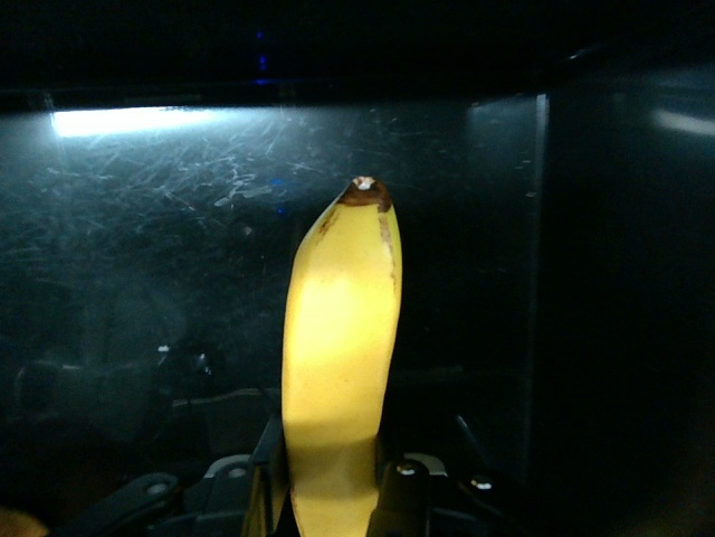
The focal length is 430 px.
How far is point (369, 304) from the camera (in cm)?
12.9
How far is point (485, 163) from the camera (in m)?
0.176
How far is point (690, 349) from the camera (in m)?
0.135
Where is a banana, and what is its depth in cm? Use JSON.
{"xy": [346, 279], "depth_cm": 12.8}
